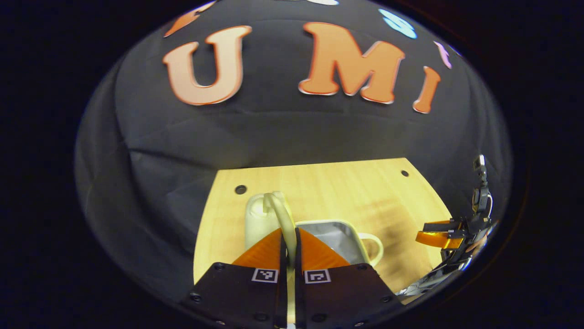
Relative to the camera, the point at (366, 232) sits at a depth of 0.436 m.
The range from the camera to the point at (331, 154) is 0.659 m.
As far as I can tell, the point at (340, 180) is 0.666 m from the camera.
Given the point at (323, 62) and the point at (240, 227), the farther one from the lens is the point at (240, 227).
The estimated depth of the point at (325, 194) from the camera is 0.603 m.
The distance between the camera and the point at (391, 196) comes out to 0.560 m.
A string stretched from the point at (323, 62) to the point at (331, 154) would measure 0.455 m.
